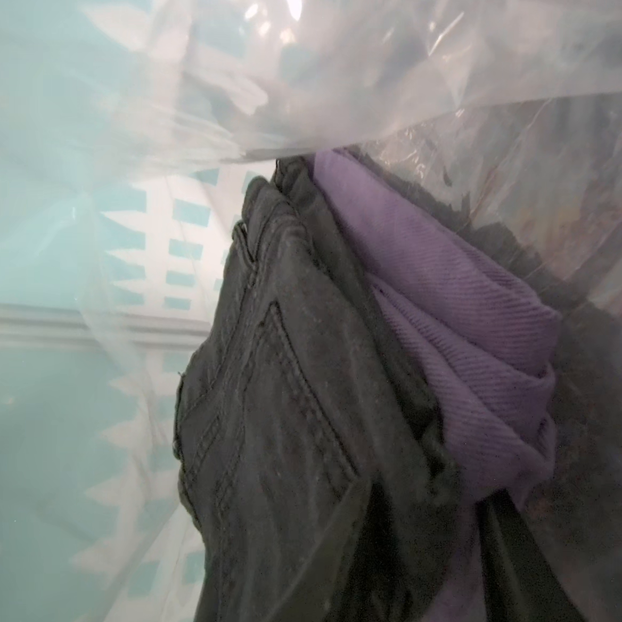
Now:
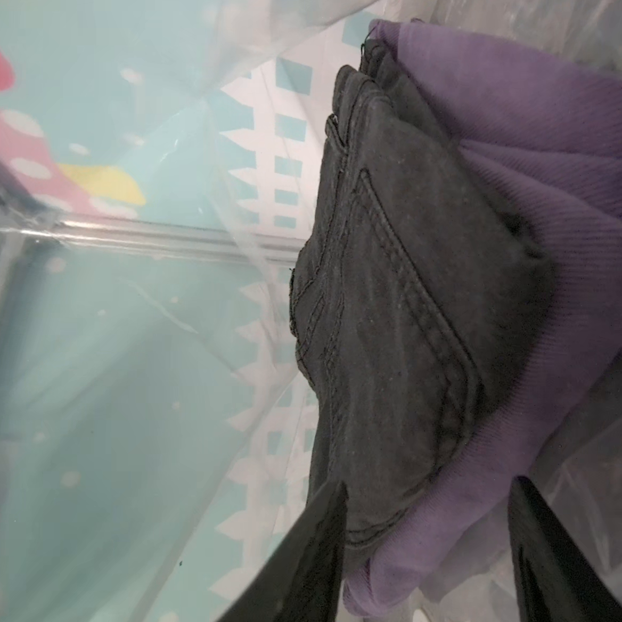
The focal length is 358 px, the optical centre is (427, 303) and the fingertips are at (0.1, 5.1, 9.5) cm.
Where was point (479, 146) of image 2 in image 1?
[395, 297]
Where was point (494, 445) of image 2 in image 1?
out of view
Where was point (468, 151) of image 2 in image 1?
[384, 299]
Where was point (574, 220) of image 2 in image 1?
[475, 424]
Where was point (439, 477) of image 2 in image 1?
out of view
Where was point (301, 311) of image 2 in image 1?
[189, 431]
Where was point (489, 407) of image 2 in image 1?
[412, 616]
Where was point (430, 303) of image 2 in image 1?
[356, 481]
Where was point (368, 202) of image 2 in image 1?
[278, 343]
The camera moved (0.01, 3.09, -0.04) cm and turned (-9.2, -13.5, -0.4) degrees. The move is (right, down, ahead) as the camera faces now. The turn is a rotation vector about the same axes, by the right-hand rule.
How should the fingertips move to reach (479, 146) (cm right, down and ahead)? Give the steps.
In image 1: (395, 297)
Lens distortion: small, but non-square pixels can throw off triangulation
Depth ≈ 11.3 cm
Right of the camera ≈ 1.7 cm
Down from the camera ≈ -4.6 cm
From the fingertips = (right, down, depth) - fingertips = (1.7, -4.6, 11.3) - (0.1, 5.1, 9.5) = (1.6, -9.7, 1.8) cm
Between the fingers? no
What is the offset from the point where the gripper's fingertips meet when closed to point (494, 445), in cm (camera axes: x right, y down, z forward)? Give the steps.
In image 1: out of view, so can't triangulate
Depth ≈ 10.4 cm
Right of the camera ≈ 2.0 cm
Down from the camera ≈ 3.8 cm
From the fingertips = (right, down, depth) - fingertips = (2.0, 3.8, 10.4) - (0.1, 5.1, 9.5) = (1.9, -1.3, 0.9) cm
Between the fingers? maybe
